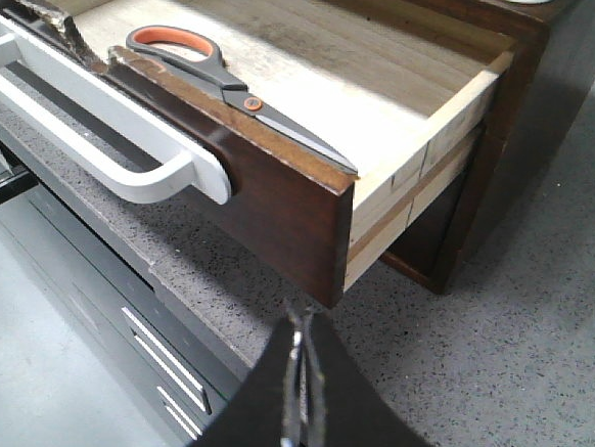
dist the point at (358, 38) to the point at (454, 124)? Report lengths in metres. Number only. 0.164
How far is the point at (97, 114) from me, looking through this camera? Report lengths in metres. Number only. 0.270
Is the point at (519, 433) farther from the camera than the point at (358, 38)? True or false? false
Measure the straight-line distance from the point at (242, 130) to the point at (423, 336). Report lengths in metres. Number only. 0.214
Guess how far the point at (462, 390) is from the lens. Report lengths in metres. Number only. 0.317
farther from camera: the point at (242, 130) or the point at (454, 124)? point at (454, 124)
What is the distance between the camera and the point at (423, 336)? Report lengths in metres. Number only. 0.341
